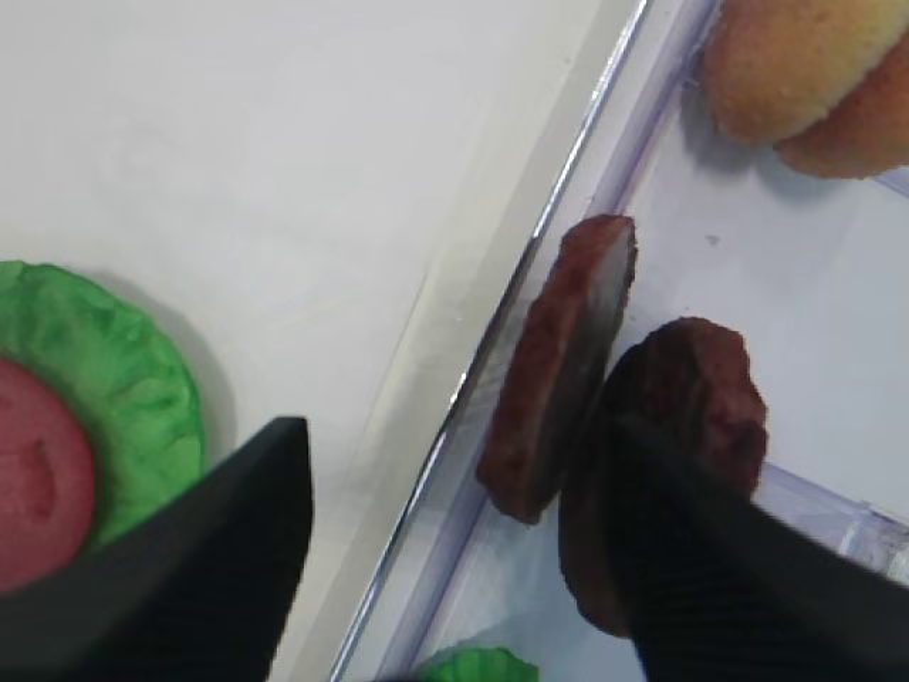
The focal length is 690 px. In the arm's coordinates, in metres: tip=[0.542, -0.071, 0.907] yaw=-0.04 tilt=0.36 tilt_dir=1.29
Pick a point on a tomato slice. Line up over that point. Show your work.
Tomato slice: pixel (46, 451)
Going straight down, the gripper lands at: (423, 378)
Offset right in the image ≈ -0.110 m
Offset up in the image ≈ -0.016 m
Image right, in the arm's axes = (cos(yaw), sin(yaw)) = (cos(-0.04), sin(-0.04)) = (0.999, -0.040)
Image up, in the arm's axes = (-sin(yaw), cos(yaw)) = (0.040, 0.999)
Move = offset right × image right + offset up × image up = -0.110 × (0.999, -0.040) + (-0.016) × (0.040, 0.999) = (-0.111, -0.012) m
Goal = tip + move = (0.542, -0.071) + (-0.111, -0.012) = (0.431, -0.083) m
Length of the move = √((-0.111)² + (-0.012)²) = 0.112 m
Lined up already (within 0.02 m)? 0.112 ≥ 0.02, so no
